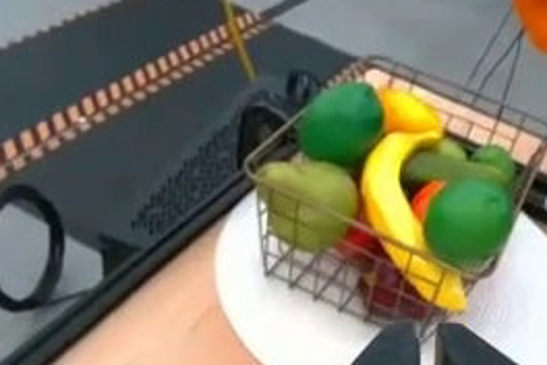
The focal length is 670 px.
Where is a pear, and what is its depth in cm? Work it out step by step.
Location: (309, 222)
Opposite edges: (307, 160), (307, 251)
Size in pixels = 251 - 160 = 91 px
True size ≈ 7.8 cm
Depth = focal length · true size / size in pixels = 670 · 7.8 / 91 = 57.4 cm
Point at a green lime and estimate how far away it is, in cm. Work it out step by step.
Location: (342, 119)
Opposite edges: (299, 125), (382, 125)
Size in pixels = 382 - 299 = 83 px
True size ≈ 7.4 cm
Depth = focal length · true size / size in pixels = 670 · 7.4 / 83 = 59.7 cm
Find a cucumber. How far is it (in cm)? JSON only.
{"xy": [429, 166], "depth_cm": 64.0}
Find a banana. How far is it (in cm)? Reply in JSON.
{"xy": [392, 218], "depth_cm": 56.5}
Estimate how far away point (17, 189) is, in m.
1.507
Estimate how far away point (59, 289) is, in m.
1.637
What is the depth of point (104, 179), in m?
1.969
